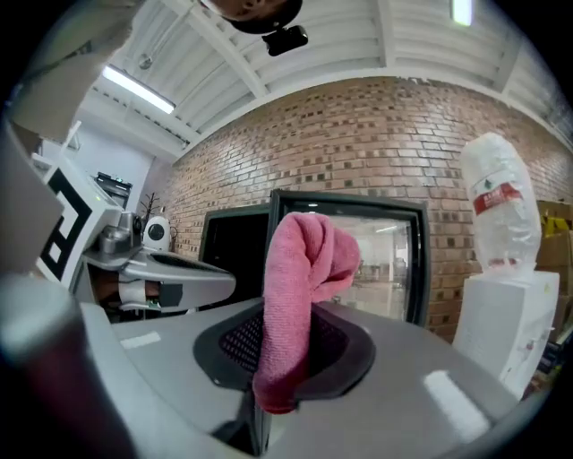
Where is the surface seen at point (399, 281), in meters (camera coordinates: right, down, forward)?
(0.252, 0.116, 0.247)

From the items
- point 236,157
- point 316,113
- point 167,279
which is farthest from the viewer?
point 236,157

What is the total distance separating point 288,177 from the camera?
2.653 feet

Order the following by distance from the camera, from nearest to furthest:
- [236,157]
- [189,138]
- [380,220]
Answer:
[380,220] < [236,157] < [189,138]

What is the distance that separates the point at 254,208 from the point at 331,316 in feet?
1.175

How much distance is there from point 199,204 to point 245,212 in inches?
45.47

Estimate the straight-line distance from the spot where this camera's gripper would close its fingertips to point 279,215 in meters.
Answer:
0.191

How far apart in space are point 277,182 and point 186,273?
828 millimetres

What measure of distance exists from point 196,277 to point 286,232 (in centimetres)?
7.9

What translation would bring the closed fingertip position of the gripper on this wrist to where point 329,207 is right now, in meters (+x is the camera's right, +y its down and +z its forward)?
(0.092, -0.103, 0.172)

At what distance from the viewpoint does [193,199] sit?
129.9cm

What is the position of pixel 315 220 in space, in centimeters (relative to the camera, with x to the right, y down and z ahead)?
(2.0, -0.8, 10.1)

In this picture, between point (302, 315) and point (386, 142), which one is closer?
point (302, 315)

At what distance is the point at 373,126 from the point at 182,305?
42.46 inches

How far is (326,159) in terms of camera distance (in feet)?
2.384

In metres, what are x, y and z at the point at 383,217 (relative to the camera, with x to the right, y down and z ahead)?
(0.211, -0.030, 0.266)

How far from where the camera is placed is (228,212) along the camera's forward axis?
43.3 cm

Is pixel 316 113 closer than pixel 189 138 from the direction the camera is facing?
Yes

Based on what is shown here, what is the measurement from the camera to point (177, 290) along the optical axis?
76mm

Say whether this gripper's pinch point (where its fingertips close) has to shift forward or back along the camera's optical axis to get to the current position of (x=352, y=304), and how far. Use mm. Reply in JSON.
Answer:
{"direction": "forward", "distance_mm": 148}

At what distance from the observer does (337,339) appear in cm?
6.0

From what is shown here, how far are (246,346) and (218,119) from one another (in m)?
2.721

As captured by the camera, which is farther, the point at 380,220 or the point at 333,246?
the point at 380,220

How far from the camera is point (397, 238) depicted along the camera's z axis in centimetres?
26.1

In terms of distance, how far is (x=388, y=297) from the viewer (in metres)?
0.246

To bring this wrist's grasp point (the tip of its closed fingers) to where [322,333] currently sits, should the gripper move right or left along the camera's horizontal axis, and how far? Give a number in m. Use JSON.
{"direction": "right", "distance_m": 0.029}

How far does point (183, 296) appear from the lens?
8.0 centimetres
